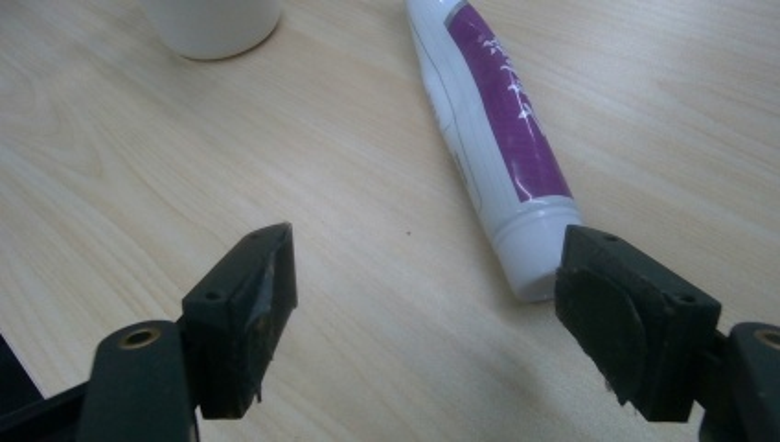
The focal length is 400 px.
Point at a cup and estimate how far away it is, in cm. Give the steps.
Position in the image: (210, 30)
Edge pixels: (157, 29), (271, 29)
Size in the image = 271 − 157 = 114 px
Actual size ≈ 5.9 cm
Depth = focal length × actual size / size in the image = 400 × 5.9 / 114 = 20.7 cm
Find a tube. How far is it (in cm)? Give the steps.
Position in the image: (488, 124)
Edge pixels: (454, 160), (538, 122)
Size in the image = √((538 − 454)² + (160 − 122)²) = 92 px
Actual size ≈ 3.1 cm
Depth = focal length × actual size / size in the image = 400 × 3.1 / 92 = 13.5 cm
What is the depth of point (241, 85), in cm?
20.7
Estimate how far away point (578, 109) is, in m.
0.178
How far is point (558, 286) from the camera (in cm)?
10.0
